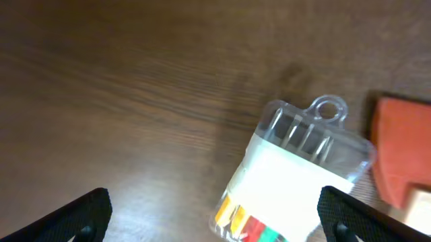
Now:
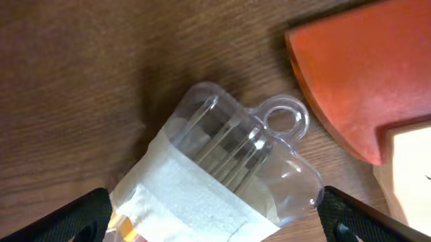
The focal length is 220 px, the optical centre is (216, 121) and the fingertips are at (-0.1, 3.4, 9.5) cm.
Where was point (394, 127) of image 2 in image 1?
[421, 188]
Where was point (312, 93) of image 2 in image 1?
[379, 143]
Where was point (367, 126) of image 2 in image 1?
[403, 178]
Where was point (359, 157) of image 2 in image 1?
[385, 198]
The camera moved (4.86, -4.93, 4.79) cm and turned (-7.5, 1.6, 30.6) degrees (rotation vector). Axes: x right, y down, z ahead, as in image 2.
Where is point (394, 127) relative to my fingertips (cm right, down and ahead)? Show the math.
In image 1: (421, 188)
Lens distortion: small
Corrected for the turn = (421, 188) rotated by (7.5, -1.6, -30.6) degrees = (408, 50)
Disparity in y = 50 - 127 = -77 px
Pixels from centre = 50 - 121 = -71 px
Depth = (focal length * move down - pixels from centre * move ahead) / disparity = (220 * (-4.93) - (-71) * 4.79) / (-77) = (-1084.6 - (-340.09)) / (-77) = -744.51 / (-77) = 9.7 cm
Right of the camera = (x - centre x) * depth / focal length = (394 - 216) * 9.7 / 220 = 7.8 cm
Down from the camera = (y - centre y) * depth / focal length = (127 - 121) * 9.7 / 220 = 0.3 cm
From the fingertips = (right, down, depth) - fingertips = (7.8, 0.3, 9.7) - (-0.1, 3.4, 9.5) = (7.9, -3.1, 0.2) cm
Between the fingers? no
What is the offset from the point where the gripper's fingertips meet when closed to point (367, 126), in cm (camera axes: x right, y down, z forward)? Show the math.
In image 1: (403, 178)
Lens distortion: small
Corrected for the turn = (403, 178) rotated by (7.5, -1.6, -30.6) degrees = (389, 50)
Disparity in y = 50 - 126 = -76 px
Pixels from centre = 50 - 121 = -71 px
Depth = (focal length * move down - pixels from centre * move ahead) / disparity = (220 * (-4.93) - (-71) * 4.79) / (-76) = (-1084.6 - (-340.09)) / (-76) = -744.51 / (-76) = 9.8 cm
Right of the camera = (x - centre x) * depth / focal length = (367 - 216) * 9.8 / 220 = 6.7 cm
Down from the camera = (y - centre y) * depth / focal length = (126 - 121) * 9.8 / 220 = 0.2 cm
From the fingertips = (right, down, depth) - fingertips = (6.7, 0.2, 9.8) - (-0.1, 3.4, 9.5) = (6.8, -3.2, 0.3) cm
Between the fingers? no
